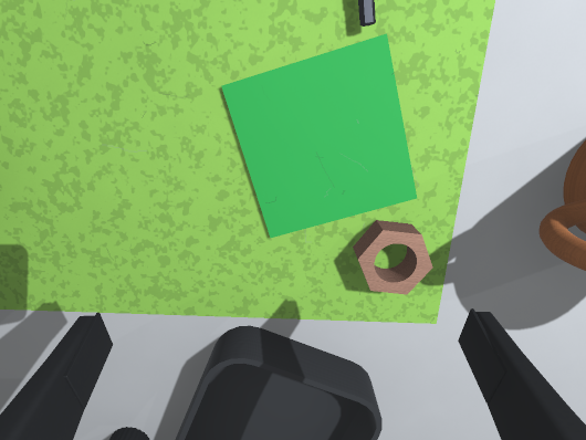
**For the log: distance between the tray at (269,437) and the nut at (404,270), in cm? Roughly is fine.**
14 centimeters

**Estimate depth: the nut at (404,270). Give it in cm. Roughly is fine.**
20 centimeters

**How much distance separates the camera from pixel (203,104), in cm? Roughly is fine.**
18 centimeters

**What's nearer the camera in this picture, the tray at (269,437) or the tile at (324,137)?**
the tile

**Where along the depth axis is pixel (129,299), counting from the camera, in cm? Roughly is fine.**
21 centimeters

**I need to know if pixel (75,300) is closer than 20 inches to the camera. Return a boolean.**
true

